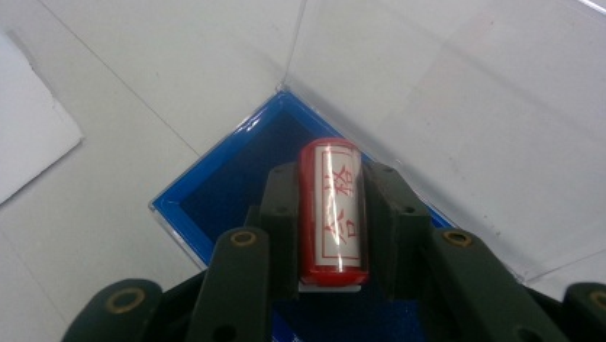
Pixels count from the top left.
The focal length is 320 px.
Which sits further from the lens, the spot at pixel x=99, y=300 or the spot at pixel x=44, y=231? The spot at pixel x=44, y=231.
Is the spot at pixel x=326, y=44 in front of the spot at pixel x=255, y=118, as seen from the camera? Nope.
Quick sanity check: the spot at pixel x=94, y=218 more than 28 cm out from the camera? Nope.
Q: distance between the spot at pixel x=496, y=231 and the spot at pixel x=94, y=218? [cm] Approximately 19.2 cm.
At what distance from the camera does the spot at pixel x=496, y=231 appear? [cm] Approximately 14.7 cm.
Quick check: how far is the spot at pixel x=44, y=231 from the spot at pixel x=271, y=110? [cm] Approximately 12.4 cm.
